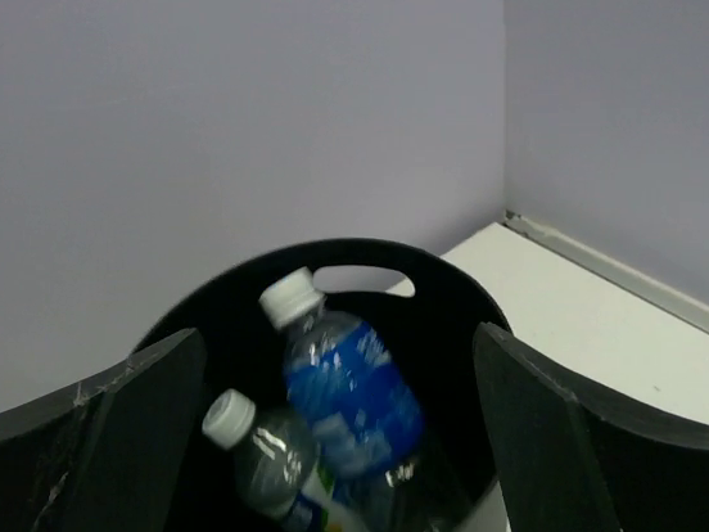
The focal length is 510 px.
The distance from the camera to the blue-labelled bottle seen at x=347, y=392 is 277 millimetres.
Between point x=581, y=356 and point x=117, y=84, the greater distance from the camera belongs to point x=581, y=356.
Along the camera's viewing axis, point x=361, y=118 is 518 millimetres out.
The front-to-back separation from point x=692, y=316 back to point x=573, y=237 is 122 millimetres.
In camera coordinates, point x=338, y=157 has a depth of 524 millimetres.
